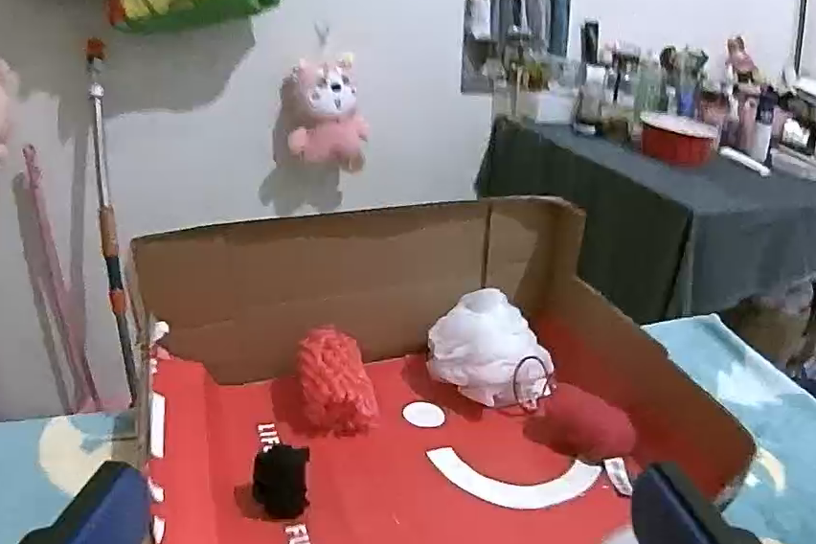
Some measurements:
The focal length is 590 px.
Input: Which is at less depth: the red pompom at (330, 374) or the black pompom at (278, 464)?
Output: black pompom
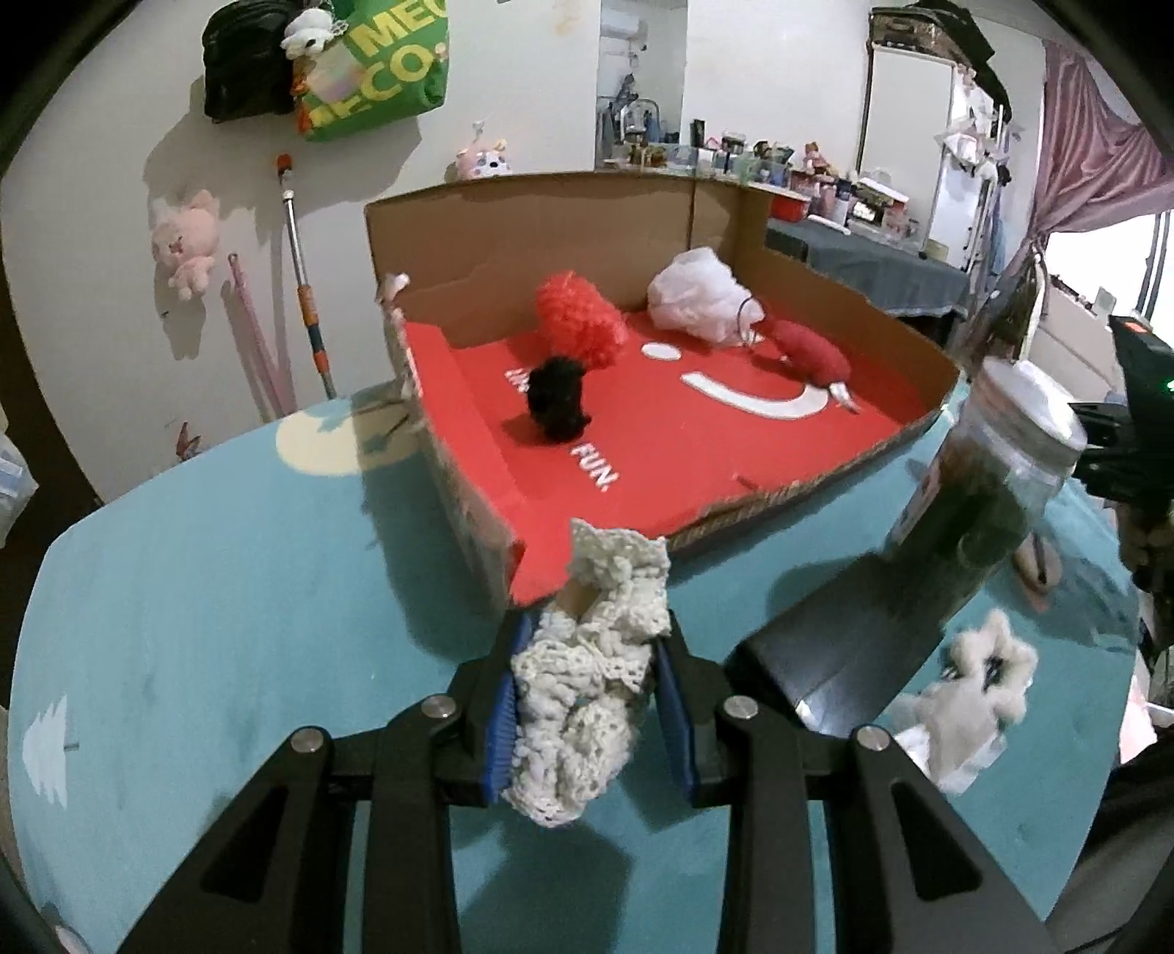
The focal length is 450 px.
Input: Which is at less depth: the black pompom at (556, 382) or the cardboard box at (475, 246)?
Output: black pompom
